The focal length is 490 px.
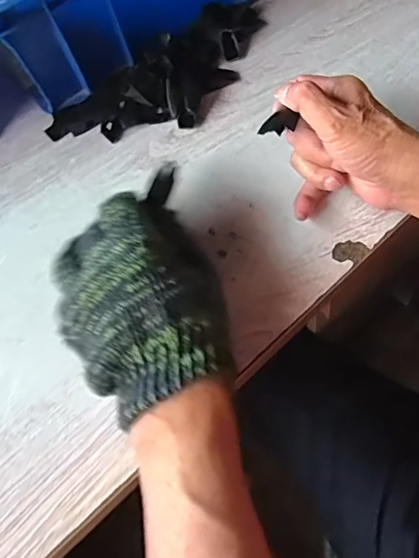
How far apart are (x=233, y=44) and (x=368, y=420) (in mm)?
396

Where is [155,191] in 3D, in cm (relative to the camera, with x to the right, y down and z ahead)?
(-3.8, -6.7, 36.5)

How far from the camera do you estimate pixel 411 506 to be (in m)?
0.464

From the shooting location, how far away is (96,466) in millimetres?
353

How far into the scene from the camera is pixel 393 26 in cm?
44.4

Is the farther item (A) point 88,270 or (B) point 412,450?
(B) point 412,450

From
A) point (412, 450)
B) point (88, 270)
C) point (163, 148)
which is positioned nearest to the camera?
point (88, 270)

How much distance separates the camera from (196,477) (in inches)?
11.53

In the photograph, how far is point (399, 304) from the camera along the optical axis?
106.3 cm

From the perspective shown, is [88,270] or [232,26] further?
[232,26]

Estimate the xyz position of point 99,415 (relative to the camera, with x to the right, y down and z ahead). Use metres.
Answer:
(-0.068, 0.082, 0.362)

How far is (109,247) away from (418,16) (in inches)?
15.47

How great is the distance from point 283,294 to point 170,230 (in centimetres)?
9.5

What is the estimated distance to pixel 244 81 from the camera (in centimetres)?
44.9

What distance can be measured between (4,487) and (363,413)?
0.322 meters

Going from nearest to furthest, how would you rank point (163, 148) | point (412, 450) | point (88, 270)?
point (88, 270) → point (163, 148) → point (412, 450)

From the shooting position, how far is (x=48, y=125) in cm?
45.9

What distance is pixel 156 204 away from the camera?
0.359 meters

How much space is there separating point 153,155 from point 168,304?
177mm

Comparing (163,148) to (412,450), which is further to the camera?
(412,450)

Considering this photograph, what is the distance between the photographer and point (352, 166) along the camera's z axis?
12.67 inches

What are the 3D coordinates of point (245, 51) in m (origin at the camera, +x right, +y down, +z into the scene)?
(0.035, -0.229, 0.459)

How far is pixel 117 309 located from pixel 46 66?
0.240 meters
